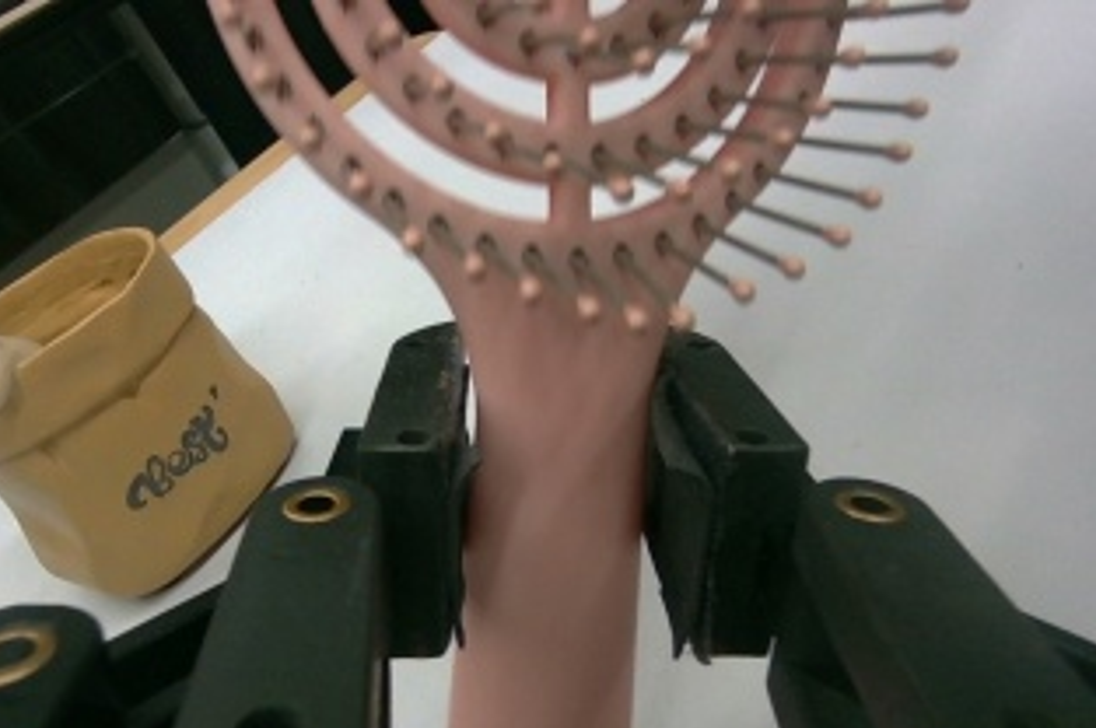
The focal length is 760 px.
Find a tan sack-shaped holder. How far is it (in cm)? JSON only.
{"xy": [138, 442], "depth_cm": 20.0}
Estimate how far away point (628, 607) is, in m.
0.10
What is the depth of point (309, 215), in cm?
38.5
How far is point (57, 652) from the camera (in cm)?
6.0
